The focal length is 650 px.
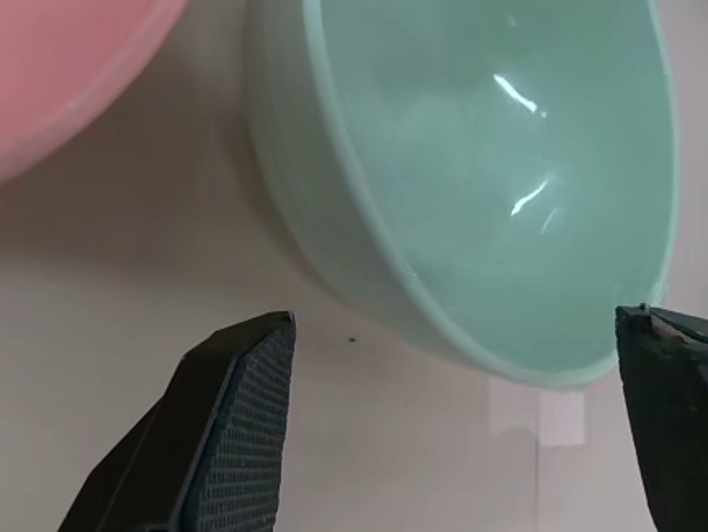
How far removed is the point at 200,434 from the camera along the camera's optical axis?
6.8 centimetres

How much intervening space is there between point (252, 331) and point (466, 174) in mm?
125

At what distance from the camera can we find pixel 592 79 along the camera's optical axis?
19.6cm

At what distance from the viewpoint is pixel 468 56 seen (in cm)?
19.6

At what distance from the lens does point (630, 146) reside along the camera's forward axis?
19.3 centimetres

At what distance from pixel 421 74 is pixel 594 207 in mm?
67

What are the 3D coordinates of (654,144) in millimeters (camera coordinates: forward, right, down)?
(188, 90, -36)

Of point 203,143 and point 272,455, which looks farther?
point 203,143

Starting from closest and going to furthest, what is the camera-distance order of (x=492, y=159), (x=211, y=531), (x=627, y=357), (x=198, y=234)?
(x=211, y=531) → (x=627, y=357) → (x=198, y=234) → (x=492, y=159)

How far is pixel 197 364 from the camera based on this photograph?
0.261 feet

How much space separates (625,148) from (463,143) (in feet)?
0.163

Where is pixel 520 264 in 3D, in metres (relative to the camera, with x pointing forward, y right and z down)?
(0.194, 0.051, 0.000)

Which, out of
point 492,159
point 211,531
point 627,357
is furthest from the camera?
point 492,159

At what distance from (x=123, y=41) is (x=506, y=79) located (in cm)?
14.0

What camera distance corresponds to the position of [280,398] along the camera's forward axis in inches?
3.72

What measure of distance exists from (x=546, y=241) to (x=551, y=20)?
67mm

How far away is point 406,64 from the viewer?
0.613 ft

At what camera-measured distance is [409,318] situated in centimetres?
11.5

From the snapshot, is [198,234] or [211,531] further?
[198,234]

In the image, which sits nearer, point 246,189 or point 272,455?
point 272,455

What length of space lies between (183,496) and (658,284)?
15.3 cm

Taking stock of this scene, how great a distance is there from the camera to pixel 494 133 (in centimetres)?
20.3

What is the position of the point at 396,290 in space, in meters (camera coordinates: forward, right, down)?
(0.109, 0.007, 0.004)
